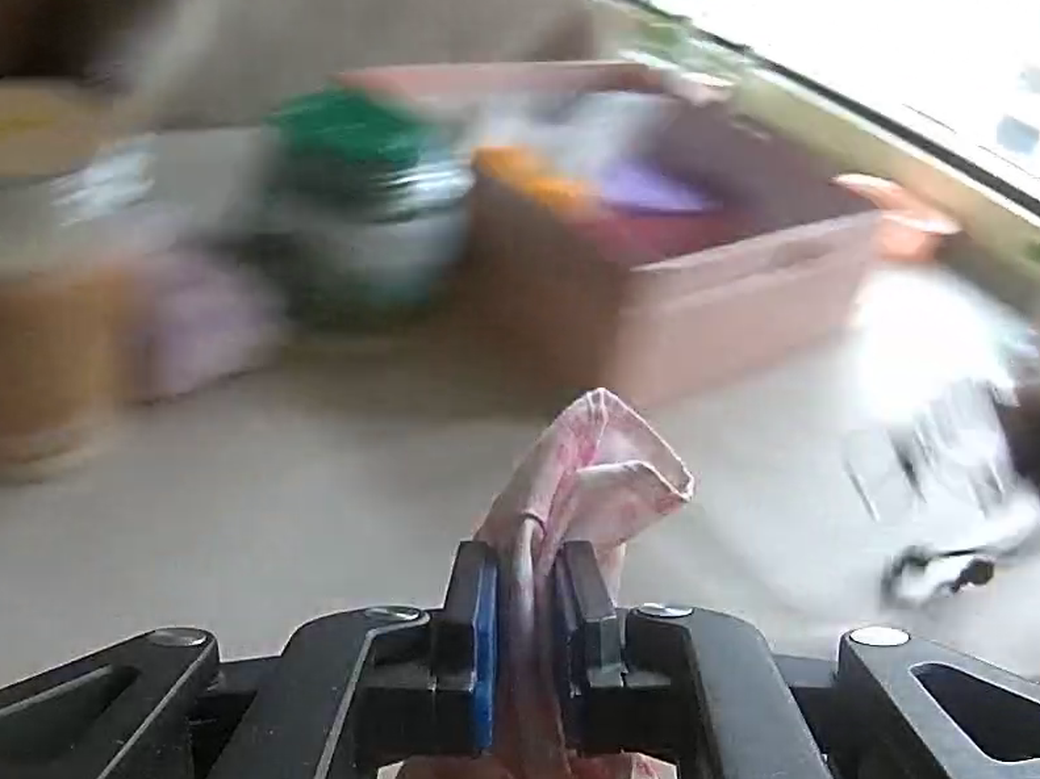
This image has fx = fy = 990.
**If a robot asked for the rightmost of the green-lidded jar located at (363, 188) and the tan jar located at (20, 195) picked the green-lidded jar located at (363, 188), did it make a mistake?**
no

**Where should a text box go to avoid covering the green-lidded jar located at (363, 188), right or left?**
right

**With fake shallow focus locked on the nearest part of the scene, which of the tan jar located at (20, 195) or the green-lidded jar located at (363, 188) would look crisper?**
the tan jar

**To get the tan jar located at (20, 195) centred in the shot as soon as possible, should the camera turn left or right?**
left

